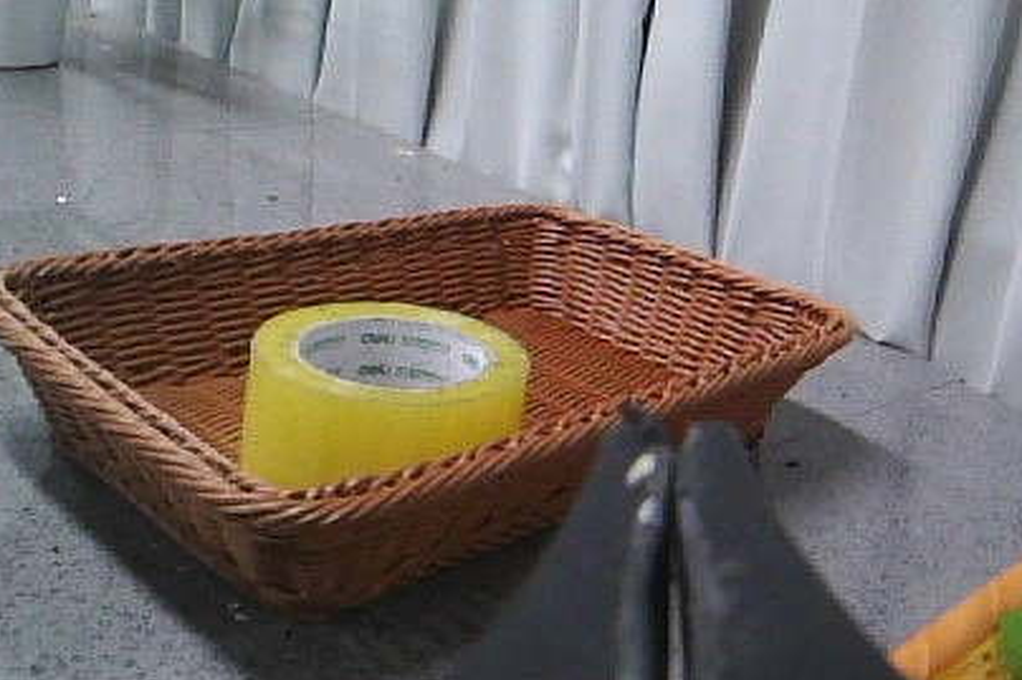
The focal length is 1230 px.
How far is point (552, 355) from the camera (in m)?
0.659
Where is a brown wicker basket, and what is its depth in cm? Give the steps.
Pixel: (125, 340)
Endpoints: (64, 450), (818, 363)
Apparent size = √((818 − 64)² + (450 − 363)²) = 759 px
Physical size ≈ 31.6 cm
Depth = focal length × physical size / apparent size = 1230 × 31.6 / 759 = 51.2 cm
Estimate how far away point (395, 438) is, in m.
0.449
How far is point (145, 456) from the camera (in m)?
0.395
